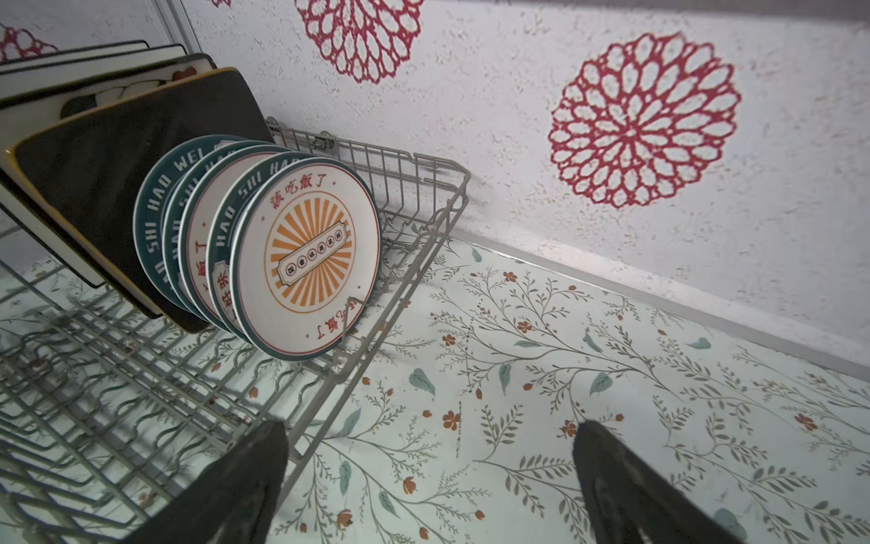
the plate at pixel (306, 239) approach depth from the jaw tips = 204 mm.
measured fingertip distance to the dish rack at pixel (131, 399) = 364 mm.
gripper lateral delta to the plate at pixel (306, 239) = Left 114 mm.
